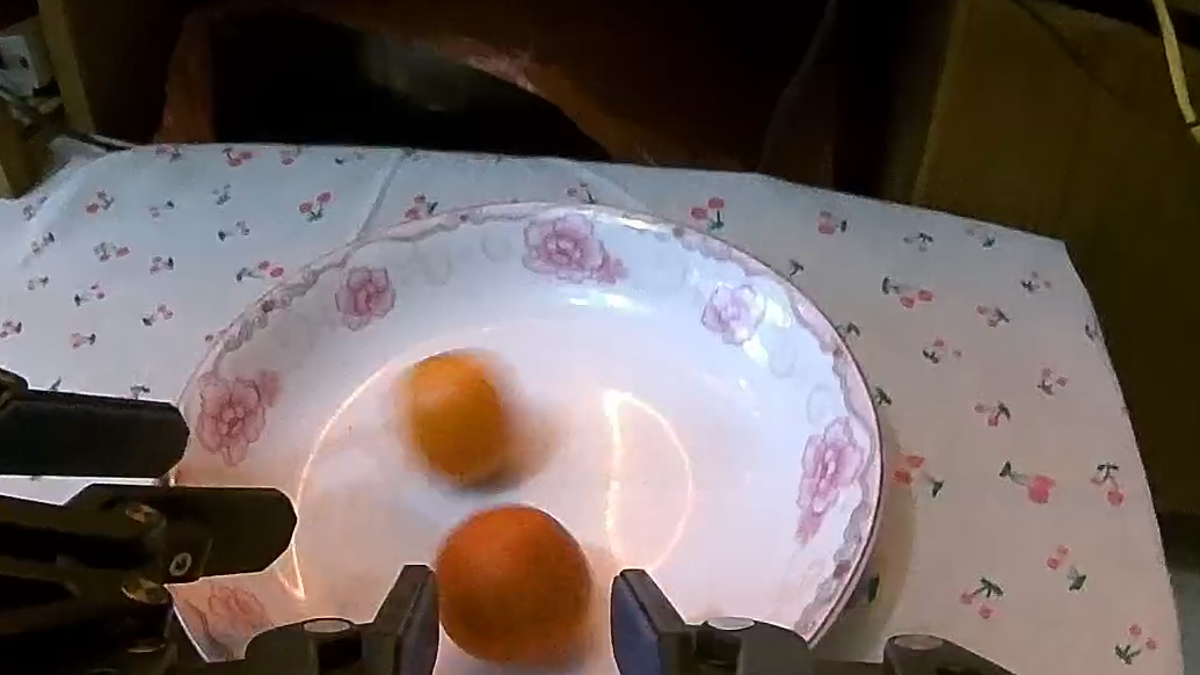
Would a ruler show the small orange at pixel (459, 423) as wider than 5.7 cm? Answer in JSON.
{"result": false}
Is it the white floral plate or the small brown round fruit at pixel (510, 570) that's closer to the camera? Answer in JSON.
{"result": "small brown round fruit"}
I need the actual distance from the small orange at pixel (459, 423) to the small brown round fruit at pixel (510, 570), not the on-screen one. Give it in cm. Answer in JSON.
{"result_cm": 7.7}
How far back from the lens is the small orange at pixel (459, 423) in cm? Answer in JSON.
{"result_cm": 22.2}
